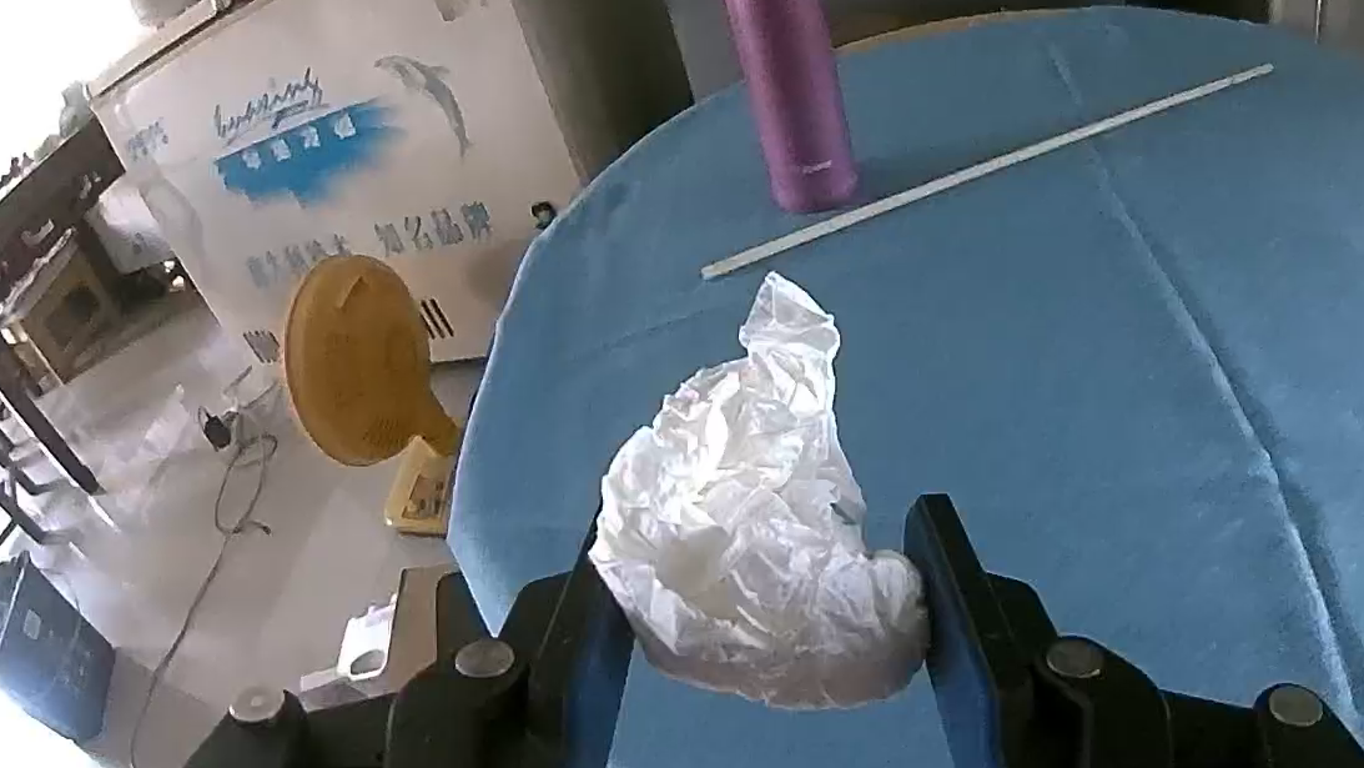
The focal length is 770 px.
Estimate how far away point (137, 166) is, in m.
1.176
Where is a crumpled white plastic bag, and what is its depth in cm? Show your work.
Pixel: (756, 522)
Opposite edges: (593, 563), (854, 477)
Apparent size = sqrt((854 - 593)**2 + (563 - 477)**2) = 275 px
True size ~ 3.6 cm
Depth = focal length * true size / apparent size = 770 * 3.6 / 275 = 10.1 cm
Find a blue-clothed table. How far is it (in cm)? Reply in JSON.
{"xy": [1206, 335], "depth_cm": 37.8}
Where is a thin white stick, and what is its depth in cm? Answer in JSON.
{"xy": [991, 166], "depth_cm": 55.1}
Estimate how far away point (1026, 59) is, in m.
0.692
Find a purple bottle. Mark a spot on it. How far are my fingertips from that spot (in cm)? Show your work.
Where the fingertips would meet: pixel (765, 514), depth ~ 13.1 cm
Purple bottle: pixel (788, 60), depth ~ 48.2 cm
Forward = object depth - fingertip depth = 48.2 - 13.1 = 35.1 cm
Right of the fingertips ~ 1.4 cm
Down from the fingertips ~ -20.1 cm
Distance = sqrt(forward**2 + right**2 + down**2) = sqrt(35.1**2 + 1.4**2 + (-20.1)**2) = 40.5 cm
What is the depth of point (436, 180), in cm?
116.9
